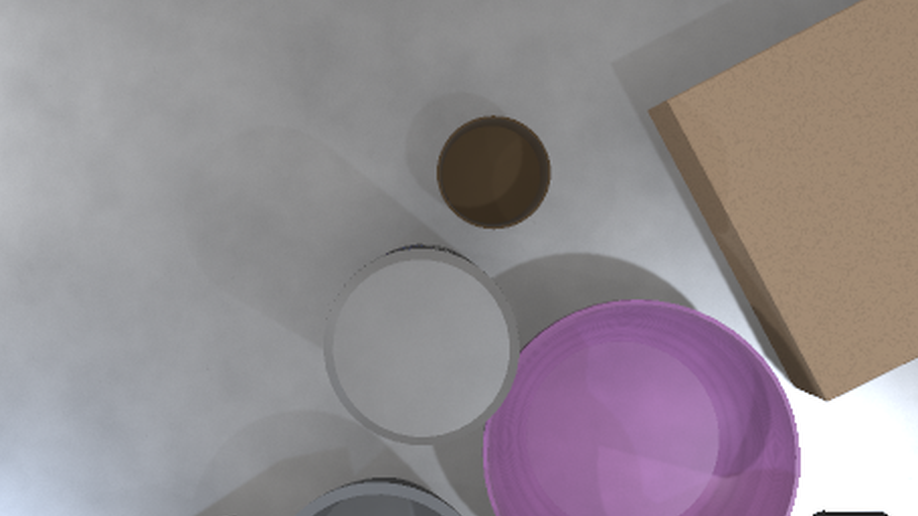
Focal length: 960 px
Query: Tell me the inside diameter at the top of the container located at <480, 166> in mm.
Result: 50
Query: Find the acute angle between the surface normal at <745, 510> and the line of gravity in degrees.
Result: 58
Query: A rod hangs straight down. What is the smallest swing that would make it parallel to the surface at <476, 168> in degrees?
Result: 90
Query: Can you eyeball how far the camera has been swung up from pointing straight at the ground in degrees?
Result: 2
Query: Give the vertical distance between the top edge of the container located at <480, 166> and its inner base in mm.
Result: 19
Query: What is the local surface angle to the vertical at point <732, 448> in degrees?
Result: 48
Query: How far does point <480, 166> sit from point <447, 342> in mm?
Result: 128
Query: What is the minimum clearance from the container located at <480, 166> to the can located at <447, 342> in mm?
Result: 14
